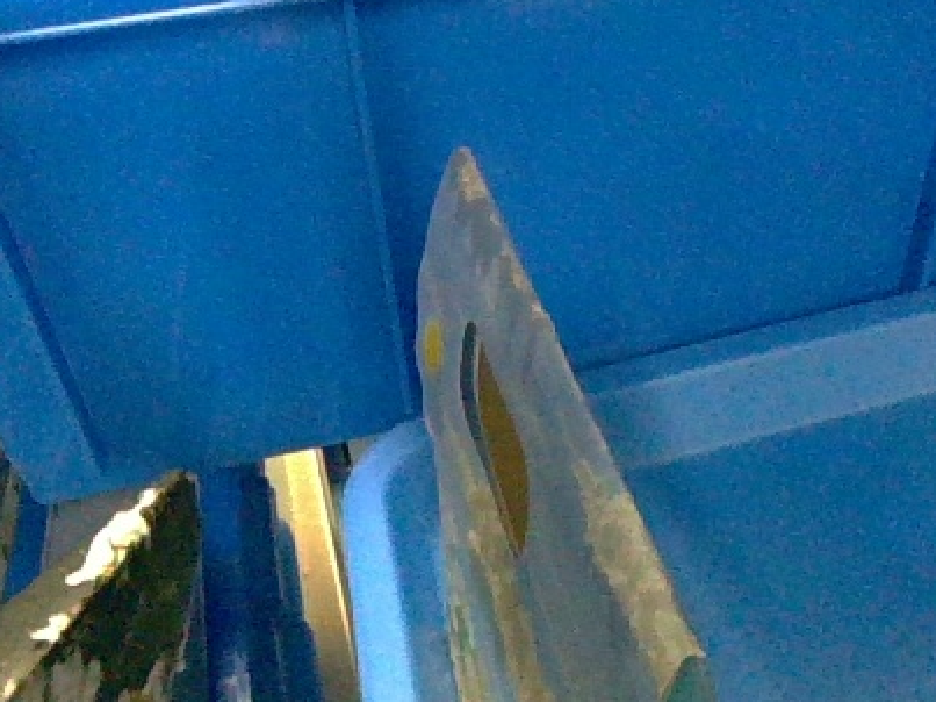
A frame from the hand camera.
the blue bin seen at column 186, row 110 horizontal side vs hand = left
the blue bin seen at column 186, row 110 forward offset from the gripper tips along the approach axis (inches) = 6
